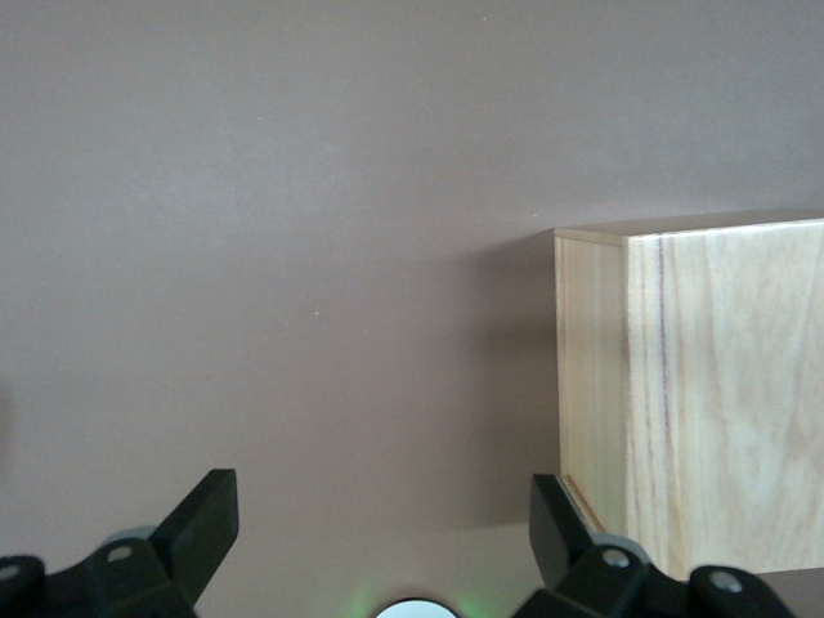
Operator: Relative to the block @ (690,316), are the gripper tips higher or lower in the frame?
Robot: lower
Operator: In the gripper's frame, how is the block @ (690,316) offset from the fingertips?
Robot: right: 0.251 m, up: 0.037 m, forward: 0.275 m
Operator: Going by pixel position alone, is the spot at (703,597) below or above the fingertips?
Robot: below
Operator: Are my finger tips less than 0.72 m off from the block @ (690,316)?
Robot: yes
